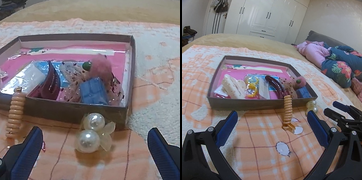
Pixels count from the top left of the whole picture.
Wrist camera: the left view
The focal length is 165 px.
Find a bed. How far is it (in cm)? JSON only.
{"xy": [123, 8], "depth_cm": 82.4}
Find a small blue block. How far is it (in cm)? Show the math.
Pixel: (93, 92)
Edges: (79, 93), (105, 90)
Size in the image = sqrt((105 - 79)**2 + (93 - 90)**2) = 26 px
Physical size ~ 3.2 cm
Depth = focal length * physical size / size in the image = 165 * 3.2 / 26 = 20.3 cm
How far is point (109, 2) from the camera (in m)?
1.048
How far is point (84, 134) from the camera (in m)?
0.161
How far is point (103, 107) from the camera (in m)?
0.176
